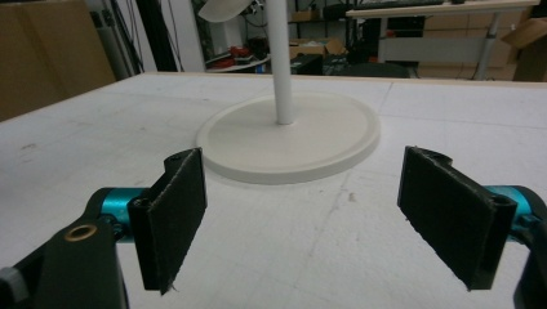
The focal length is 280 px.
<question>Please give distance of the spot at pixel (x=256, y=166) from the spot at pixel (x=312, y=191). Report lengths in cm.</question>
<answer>5.6cm</answer>
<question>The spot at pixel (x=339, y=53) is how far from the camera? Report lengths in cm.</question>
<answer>253.5cm</answer>
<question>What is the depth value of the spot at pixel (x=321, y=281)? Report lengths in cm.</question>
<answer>16.1cm</answer>
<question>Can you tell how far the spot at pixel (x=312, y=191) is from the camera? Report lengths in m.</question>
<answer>0.232m</answer>
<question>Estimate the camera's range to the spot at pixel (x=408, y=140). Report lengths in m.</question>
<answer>0.283m</answer>
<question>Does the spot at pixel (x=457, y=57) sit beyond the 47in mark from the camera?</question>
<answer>Yes</answer>
